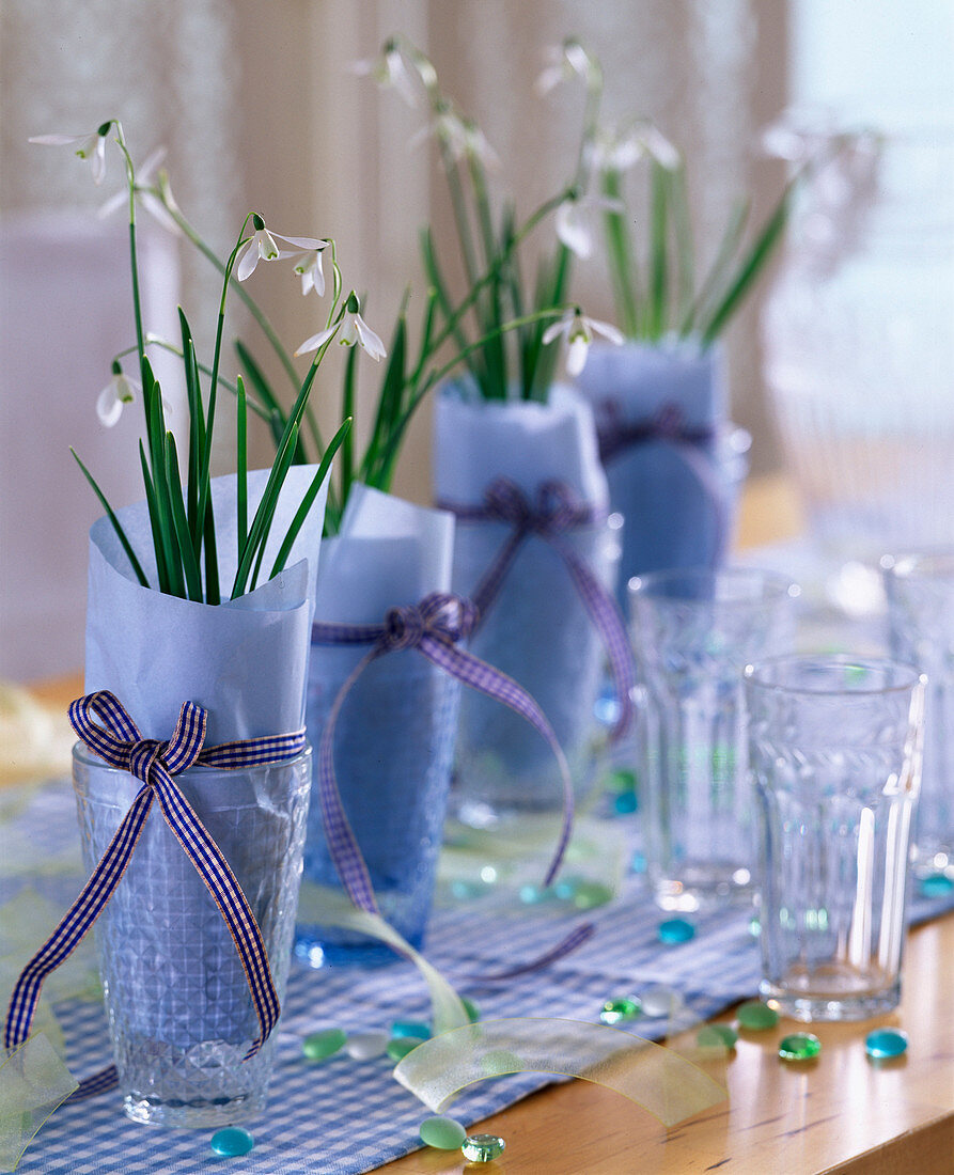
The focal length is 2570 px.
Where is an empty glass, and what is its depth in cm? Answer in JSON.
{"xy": [834, 829], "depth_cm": 93.5}
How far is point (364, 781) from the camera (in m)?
0.98
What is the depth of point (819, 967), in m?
0.94
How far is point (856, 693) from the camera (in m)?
0.91
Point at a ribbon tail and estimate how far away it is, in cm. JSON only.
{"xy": [223, 902], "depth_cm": 82.8}
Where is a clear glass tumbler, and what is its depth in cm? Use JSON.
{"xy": [192, 938], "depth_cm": 85.1}
